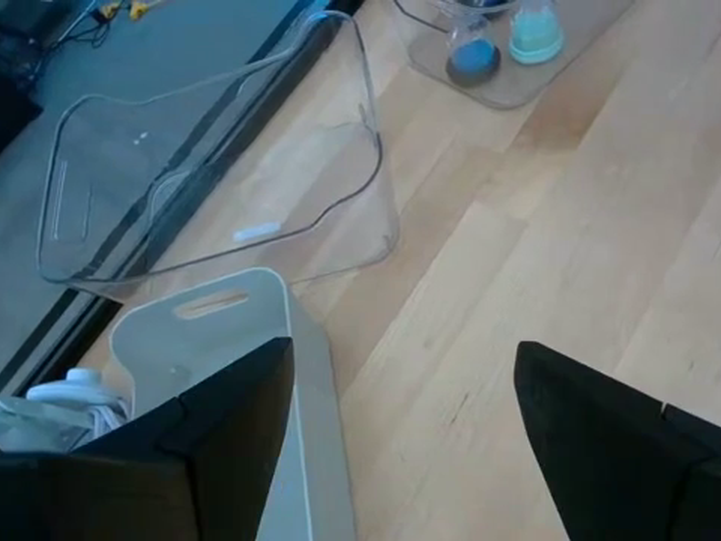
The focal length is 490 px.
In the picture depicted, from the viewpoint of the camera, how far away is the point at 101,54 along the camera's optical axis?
7.967ft

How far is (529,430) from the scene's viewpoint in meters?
0.098

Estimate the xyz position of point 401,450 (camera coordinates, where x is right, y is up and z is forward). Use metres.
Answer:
(0.027, -0.117, 0.316)

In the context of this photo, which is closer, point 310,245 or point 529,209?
point 529,209

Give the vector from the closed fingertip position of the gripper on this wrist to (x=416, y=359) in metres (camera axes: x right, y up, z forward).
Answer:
(0.030, -0.042, 0.230)

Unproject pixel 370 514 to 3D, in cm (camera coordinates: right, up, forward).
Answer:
(0.6, -15.5, 30.5)

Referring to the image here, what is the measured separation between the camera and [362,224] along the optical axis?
0.404 metres

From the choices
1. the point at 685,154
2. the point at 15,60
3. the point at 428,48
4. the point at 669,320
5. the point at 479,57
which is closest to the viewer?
the point at 669,320

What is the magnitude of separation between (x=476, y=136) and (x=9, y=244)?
7.434 ft

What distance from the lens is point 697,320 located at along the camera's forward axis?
0.291m

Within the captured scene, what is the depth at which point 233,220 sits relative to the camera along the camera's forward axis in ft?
1.497

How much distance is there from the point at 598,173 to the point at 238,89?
14.39 inches

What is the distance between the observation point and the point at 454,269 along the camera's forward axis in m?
0.359

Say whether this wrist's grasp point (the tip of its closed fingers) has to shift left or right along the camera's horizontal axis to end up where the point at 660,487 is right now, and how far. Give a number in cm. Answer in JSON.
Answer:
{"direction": "right", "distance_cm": 2.9}

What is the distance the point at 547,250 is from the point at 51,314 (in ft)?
6.234

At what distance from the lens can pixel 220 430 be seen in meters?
0.067

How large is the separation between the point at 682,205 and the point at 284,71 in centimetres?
38.2

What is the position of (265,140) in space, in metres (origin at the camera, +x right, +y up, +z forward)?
(-0.096, 0.131, 0.489)

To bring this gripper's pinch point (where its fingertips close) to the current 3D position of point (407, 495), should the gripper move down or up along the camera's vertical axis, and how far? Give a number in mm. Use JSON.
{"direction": "down", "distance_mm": 121}

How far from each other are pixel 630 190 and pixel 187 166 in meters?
0.399

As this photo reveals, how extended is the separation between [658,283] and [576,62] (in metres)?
0.204

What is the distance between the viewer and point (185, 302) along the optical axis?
332 mm

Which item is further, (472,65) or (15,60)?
(15,60)

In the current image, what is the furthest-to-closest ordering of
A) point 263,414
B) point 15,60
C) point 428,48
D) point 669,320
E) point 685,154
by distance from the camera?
point 15,60
point 428,48
point 685,154
point 669,320
point 263,414

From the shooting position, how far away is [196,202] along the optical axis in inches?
18.81

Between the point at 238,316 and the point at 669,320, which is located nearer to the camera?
the point at 669,320

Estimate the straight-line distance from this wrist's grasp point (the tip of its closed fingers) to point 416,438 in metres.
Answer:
0.227
